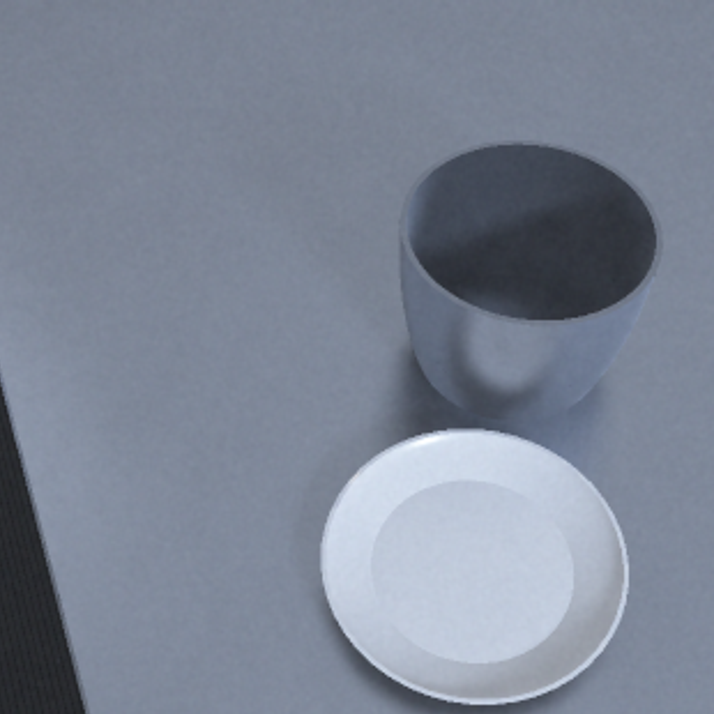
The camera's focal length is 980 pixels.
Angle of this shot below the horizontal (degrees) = 51
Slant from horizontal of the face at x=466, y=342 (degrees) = 87
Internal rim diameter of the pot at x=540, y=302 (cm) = 11.5
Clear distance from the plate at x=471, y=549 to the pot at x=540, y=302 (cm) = 1.3
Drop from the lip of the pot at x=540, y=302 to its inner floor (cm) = 8.2
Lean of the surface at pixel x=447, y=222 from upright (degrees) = 6
